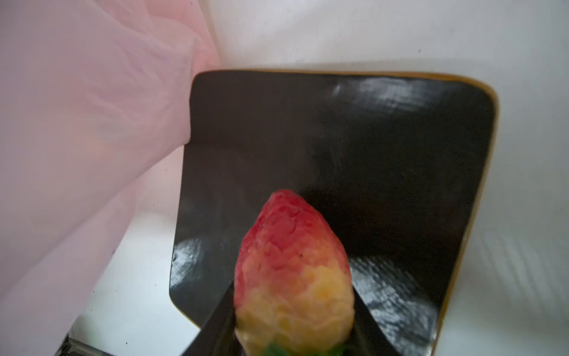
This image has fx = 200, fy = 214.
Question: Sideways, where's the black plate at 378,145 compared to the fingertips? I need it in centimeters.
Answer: 4.8 centimeters right, approximately.

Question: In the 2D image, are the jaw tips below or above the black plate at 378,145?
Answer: In the 2D image, the jaw tips are below the black plate at 378,145.

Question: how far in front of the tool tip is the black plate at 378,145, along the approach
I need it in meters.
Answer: 0.038 meters from the fingertips.

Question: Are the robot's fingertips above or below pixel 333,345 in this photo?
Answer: The robot's fingertips appear above pixel 333,345 in the photo.

